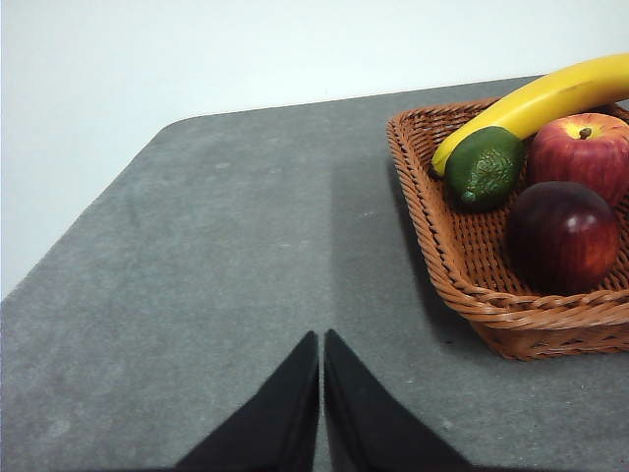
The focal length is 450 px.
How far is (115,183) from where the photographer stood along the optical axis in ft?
1.76

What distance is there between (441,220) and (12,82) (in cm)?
71.5

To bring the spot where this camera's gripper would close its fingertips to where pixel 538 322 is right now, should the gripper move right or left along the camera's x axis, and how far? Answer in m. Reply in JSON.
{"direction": "right", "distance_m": 0.095}

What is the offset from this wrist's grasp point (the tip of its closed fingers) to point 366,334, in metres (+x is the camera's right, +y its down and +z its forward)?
(0.027, 0.032, 0.157)

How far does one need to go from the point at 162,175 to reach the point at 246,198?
14.3 centimetres

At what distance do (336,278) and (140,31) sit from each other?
54.3cm

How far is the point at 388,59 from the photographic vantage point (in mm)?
675

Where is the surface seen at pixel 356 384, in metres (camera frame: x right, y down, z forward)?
(0.007, 0.030, 0.091)

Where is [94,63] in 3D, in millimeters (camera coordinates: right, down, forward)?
(-345, -263, 681)

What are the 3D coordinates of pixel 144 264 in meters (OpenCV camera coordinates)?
(-0.151, 0.023, 0.381)

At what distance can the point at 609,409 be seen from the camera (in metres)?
0.22

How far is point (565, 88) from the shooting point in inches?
14.63

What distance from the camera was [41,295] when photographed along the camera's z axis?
1.183 feet

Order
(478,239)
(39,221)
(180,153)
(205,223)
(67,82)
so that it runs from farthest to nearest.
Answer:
(39,221), (67,82), (180,153), (205,223), (478,239)

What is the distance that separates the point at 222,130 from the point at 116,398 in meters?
0.47

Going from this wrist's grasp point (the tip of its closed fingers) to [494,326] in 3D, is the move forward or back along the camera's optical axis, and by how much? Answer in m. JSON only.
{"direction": "forward", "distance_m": 0.082}

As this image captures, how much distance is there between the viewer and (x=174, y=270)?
365 millimetres

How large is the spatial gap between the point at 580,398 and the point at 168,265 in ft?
0.99

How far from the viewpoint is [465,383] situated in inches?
9.57

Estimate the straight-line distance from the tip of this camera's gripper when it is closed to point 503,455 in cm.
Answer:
13.9

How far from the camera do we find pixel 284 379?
9.4 centimetres

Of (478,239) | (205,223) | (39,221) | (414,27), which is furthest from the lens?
(39,221)

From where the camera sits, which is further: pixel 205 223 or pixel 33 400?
pixel 205 223

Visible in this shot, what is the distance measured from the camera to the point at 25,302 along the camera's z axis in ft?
1.17

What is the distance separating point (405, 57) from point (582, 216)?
500 millimetres

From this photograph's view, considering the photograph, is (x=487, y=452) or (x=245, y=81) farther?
(x=245, y=81)
